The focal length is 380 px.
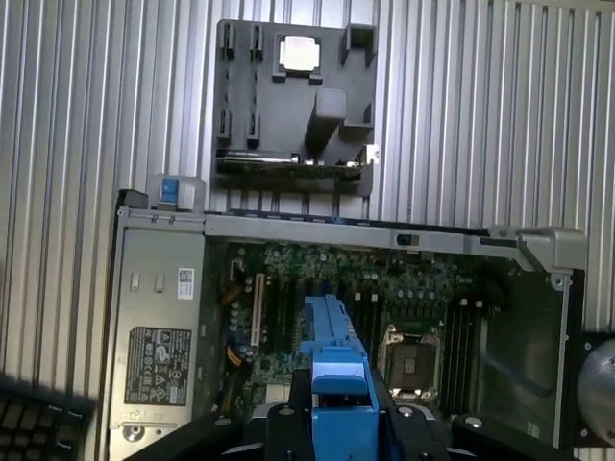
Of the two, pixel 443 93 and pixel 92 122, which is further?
pixel 443 93

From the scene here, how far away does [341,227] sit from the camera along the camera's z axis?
0.321m

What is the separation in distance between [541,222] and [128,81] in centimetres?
57.6

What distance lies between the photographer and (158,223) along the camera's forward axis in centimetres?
30.8

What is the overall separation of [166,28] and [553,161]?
1.798 ft

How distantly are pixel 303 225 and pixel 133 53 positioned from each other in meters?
0.345

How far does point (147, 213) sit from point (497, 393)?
0.440 metres

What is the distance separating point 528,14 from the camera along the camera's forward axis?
52.5 cm

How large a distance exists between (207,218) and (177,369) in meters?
0.128

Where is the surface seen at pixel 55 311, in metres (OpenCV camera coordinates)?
(-0.312, 0.095, 0.464)

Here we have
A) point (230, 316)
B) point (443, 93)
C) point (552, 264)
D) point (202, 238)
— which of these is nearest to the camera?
point (202, 238)

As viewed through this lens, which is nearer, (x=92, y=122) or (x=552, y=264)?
(x=552, y=264)

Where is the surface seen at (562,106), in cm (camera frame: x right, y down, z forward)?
(35.9, -18.1, 52.5)

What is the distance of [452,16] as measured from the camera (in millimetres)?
514

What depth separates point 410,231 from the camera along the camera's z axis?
12.90 inches

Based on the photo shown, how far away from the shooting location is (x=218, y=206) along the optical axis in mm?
476

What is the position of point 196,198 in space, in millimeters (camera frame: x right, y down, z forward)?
(-99, -33, 340)

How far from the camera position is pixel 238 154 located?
40.4cm

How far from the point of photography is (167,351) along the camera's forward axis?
31.2 centimetres

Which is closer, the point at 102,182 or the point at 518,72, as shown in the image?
the point at 102,182

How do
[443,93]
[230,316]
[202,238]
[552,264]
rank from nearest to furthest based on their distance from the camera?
[202,238] → [552,264] → [230,316] → [443,93]

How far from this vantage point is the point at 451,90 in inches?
20.08

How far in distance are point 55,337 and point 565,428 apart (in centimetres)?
56.4
